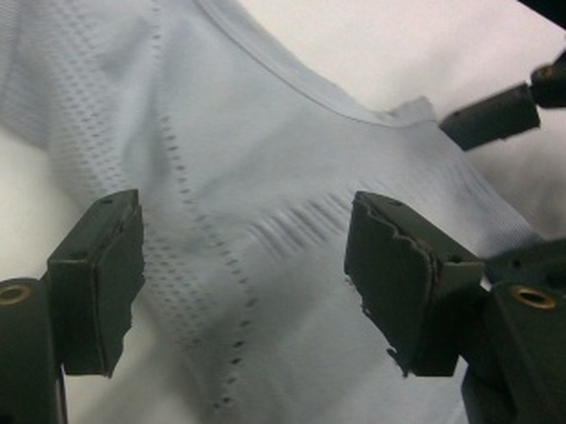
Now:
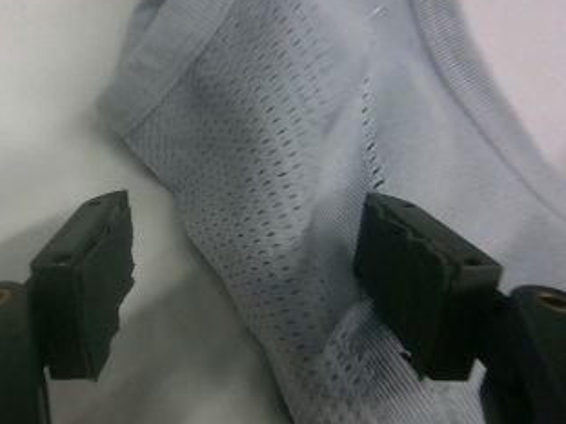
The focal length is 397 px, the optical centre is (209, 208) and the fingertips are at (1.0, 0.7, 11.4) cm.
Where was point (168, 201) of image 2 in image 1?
[46, 159]
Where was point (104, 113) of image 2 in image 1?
out of view
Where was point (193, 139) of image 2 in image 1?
[37, 101]
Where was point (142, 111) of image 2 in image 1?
out of view
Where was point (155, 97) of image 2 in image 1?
[0, 76]
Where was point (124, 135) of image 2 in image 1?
out of view
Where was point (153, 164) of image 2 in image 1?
[23, 130]
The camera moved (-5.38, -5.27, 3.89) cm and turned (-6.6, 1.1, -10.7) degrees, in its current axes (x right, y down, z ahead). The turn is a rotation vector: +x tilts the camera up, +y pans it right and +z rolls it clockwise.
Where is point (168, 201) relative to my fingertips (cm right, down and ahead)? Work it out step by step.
In image 1: (46, 159)
Lens distortion: small
Corrected for the turn = (46, 159) rotated by (6.6, -1.1, 10.7) degrees = (49, 80)
Shift in y = 80 − 201 = -121 px
Pixels from centre = 80 − 208 = -128 px
Depth = (focal length × move down − pixels from centre × move ahead) ÷ shift = (397 × (-5.27) − (-128) × 3.89) ÷ (-121) = (-2092.19 − (-497.92)) ÷ (-121) = -1594.27 ÷ (-121) = 13.2 cm
Right of the camera = (x − centre x) × depth ÷ focal length = (168 − 209) × 13.2 ÷ 397 = -1.4 cm
Down from the camera = (y − centre y) × depth ÷ focal length = (201 − 208) × 13.2 ÷ 397 = -0.2 cm
Offset = (right, down, depth) − fingertips = (-1.4, -0.2, 13.2) − (1.0, 0.7, 11.4) = (-2.4, -0.9, 1.8) cm
Between the fingers? no
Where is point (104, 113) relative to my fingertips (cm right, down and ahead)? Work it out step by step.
In image 1: out of view, so can't triangulate
Depth ≈ 12.4 cm
Right of the camera = (x − centre x) × depth ÷ focal length = (104 − 209) × 12.4 ÷ 397 = -3.3 cm
Down from the camera = (y − centre y) × depth ÷ focal length = (113 − 208) × 12.4 ÷ 397 = -3.0 cm
Offset = (right, down, depth) − fingertips = (-3.3, -3.0, 12.4) − (1.0, 0.7, 11.4) = (-4.3, -3.7, 1.0) cm
Between the fingers? no
